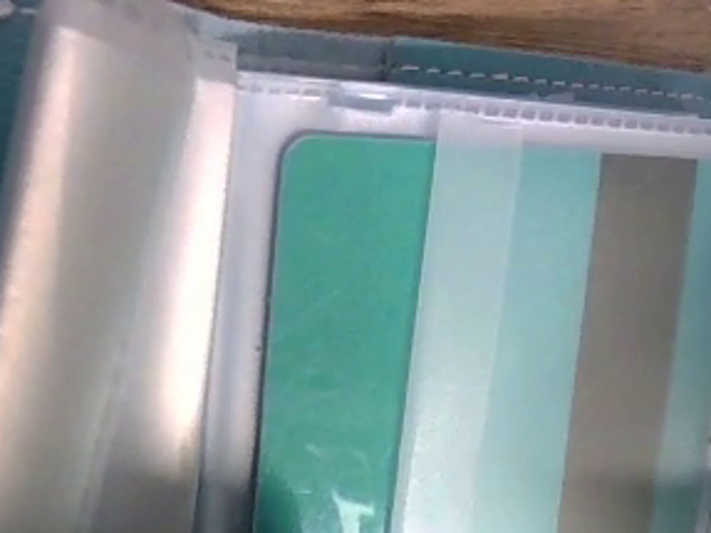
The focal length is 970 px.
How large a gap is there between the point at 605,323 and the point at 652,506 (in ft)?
0.079

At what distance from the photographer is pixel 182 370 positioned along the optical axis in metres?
0.085

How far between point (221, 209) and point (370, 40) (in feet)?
0.092

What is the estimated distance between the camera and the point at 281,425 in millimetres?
93

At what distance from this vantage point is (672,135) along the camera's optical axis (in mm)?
107

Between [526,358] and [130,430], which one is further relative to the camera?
[526,358]

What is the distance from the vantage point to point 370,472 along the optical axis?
9.8cm

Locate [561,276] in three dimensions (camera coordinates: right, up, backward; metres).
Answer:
(0.021, -0.001, -0.103)

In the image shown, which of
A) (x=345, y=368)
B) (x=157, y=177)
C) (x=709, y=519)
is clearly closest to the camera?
(x=157, y=177)

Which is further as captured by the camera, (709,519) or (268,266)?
(709,519)

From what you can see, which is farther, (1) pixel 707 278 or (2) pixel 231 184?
(1) pixel 707 278

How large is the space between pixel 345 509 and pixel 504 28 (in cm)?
5.8

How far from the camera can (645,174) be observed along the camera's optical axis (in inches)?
4.16

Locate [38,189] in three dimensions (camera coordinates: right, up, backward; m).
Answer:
(-0.020, 0.005, -0.060)

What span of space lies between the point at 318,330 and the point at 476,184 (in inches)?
0.84

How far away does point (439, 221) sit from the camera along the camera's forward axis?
0.096m

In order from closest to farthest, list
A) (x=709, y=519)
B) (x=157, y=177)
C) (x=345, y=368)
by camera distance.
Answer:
1. (x=157, y=177)
2. (x=345, y=368)
3. (x=709, y=519)

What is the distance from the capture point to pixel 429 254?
0.316 ft

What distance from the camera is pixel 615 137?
10.4cm

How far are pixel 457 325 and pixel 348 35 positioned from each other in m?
0.032

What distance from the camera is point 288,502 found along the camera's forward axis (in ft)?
0.311

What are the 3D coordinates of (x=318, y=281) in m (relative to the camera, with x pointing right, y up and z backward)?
(-0.004, -0.001, -0.092)

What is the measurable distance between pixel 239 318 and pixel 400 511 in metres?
0.027
